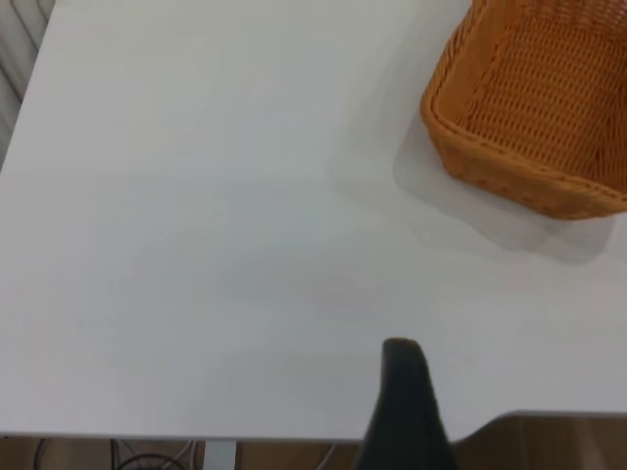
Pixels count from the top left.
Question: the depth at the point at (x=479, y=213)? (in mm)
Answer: 540 millimetres

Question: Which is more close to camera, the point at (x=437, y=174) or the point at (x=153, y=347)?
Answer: the point at (x=153, y=347)

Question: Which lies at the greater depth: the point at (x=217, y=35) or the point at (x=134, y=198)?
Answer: the point at (x=217, y=35)

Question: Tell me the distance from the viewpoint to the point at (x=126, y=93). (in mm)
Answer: 589 millimetres

